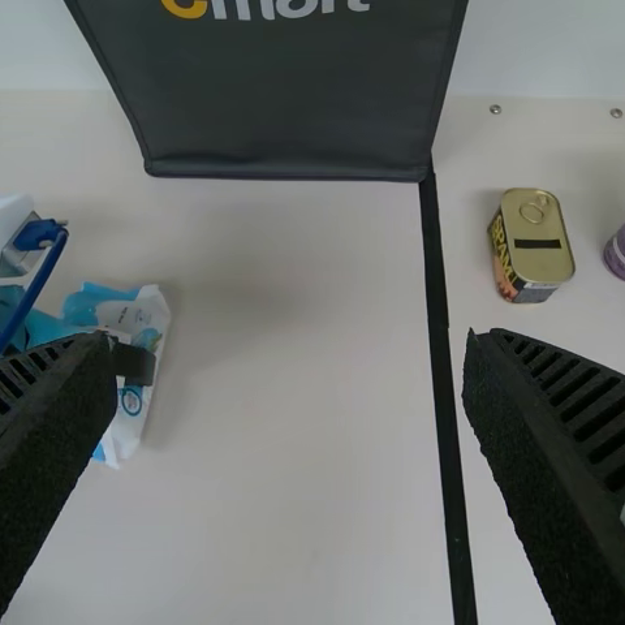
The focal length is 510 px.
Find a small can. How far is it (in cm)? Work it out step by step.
Position in the image: (529, 241)
Endpoints: (518, 189), (540, 301)
Apparent size = sqrt((540 - 518)^2 + (301 - 189)^2) = 114 px
True size ≈ 11.0 cm
Depth = focal length * true size / apparent size = 510 * 11.0 / 114 = 49.2 cm
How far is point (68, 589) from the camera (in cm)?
37.6
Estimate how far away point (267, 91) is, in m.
0.444
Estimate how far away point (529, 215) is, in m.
0.474
